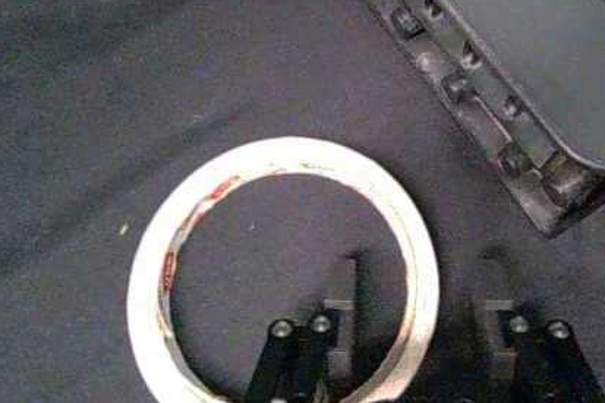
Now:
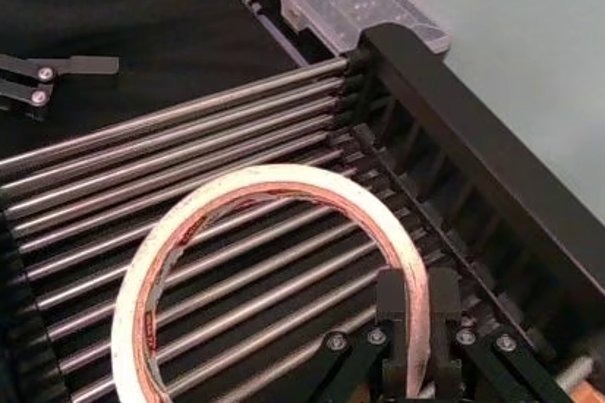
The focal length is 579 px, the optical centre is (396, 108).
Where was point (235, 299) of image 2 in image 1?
out of view
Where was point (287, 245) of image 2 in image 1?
out of view
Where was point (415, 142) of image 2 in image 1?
out of view
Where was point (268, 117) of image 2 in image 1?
out of view
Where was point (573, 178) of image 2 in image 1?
out of view
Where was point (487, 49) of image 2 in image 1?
out of view
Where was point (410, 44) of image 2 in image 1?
out of view
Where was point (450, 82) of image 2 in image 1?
out of view
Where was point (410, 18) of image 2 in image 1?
out of view
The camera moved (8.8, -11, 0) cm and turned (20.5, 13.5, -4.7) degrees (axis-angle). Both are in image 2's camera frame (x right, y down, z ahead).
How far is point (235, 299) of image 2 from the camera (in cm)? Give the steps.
In image 1: out of view, so can't triangulate
Depth ≈ 28.5 cm
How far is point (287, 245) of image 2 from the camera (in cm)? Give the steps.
In image 1: out of view, so can't triangulate
Depth ≈ 31.5 cm
